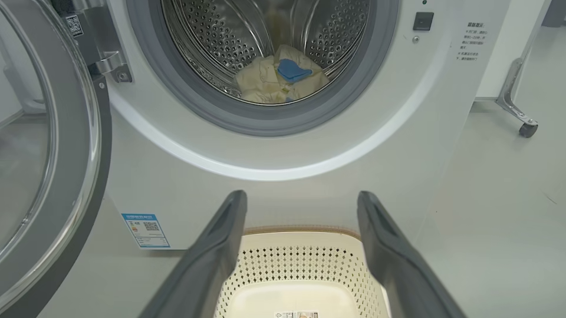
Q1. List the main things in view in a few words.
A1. Washing machine, clothes, laundry basket, gripper fingers, stand with caster

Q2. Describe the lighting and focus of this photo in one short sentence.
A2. The scene is brightly and evenly lit, with the gripper fingers in the foreground looking blurry.

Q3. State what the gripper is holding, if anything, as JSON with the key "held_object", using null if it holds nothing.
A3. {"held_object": null}

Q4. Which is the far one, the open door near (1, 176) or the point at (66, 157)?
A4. The point at (66, 157) is further away.

